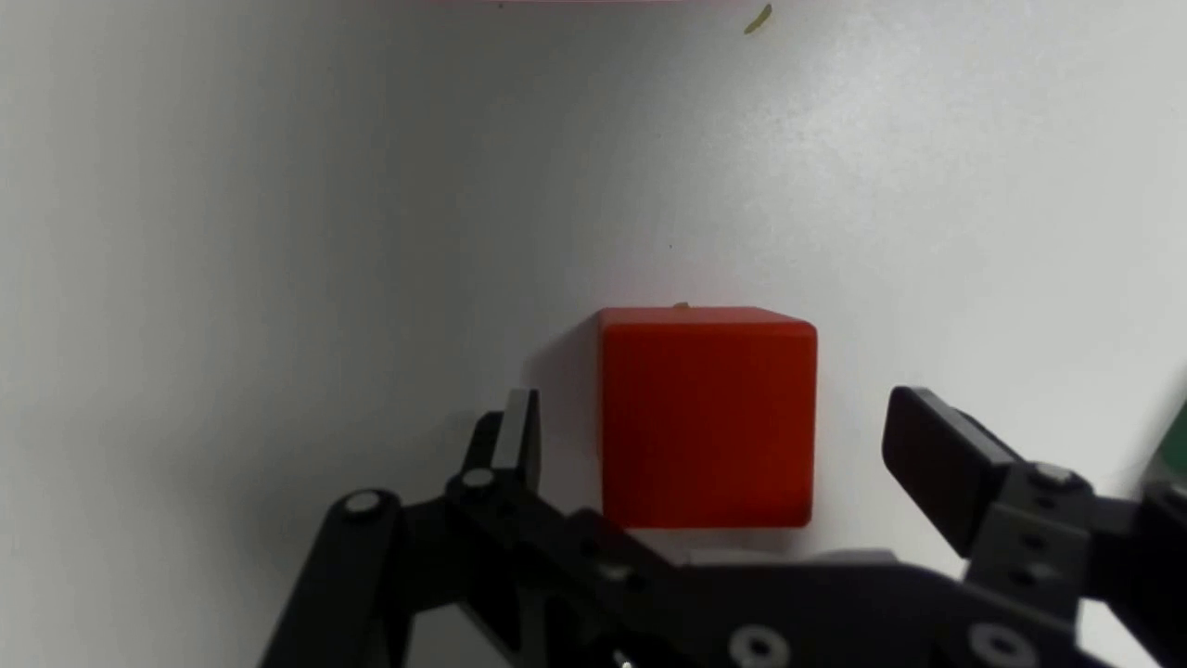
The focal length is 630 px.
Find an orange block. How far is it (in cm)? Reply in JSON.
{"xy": [710, 417], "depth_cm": 14.7}
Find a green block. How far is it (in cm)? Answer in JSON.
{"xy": [1178, 450], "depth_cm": 19.8}
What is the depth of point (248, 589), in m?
0.21
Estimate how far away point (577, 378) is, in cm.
19.9
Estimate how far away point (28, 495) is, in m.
0.20
